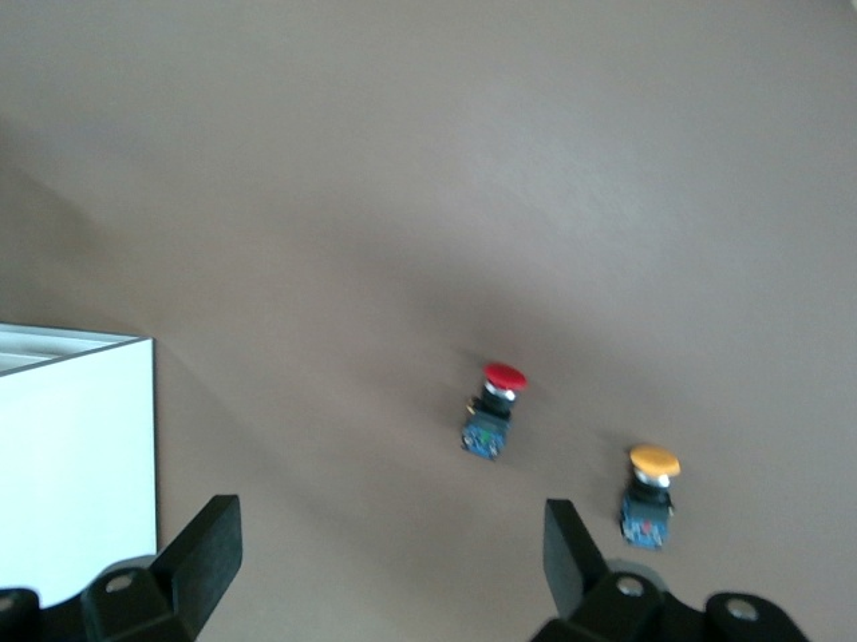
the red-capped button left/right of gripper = right
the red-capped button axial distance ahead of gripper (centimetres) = 28
